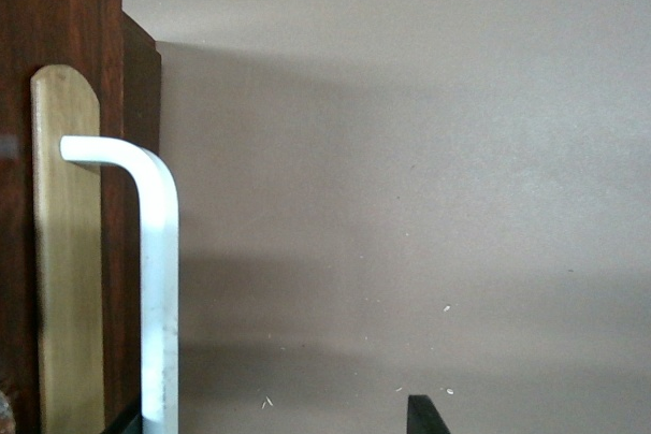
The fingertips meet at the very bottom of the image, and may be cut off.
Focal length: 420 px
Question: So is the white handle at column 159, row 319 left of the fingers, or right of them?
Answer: Left.

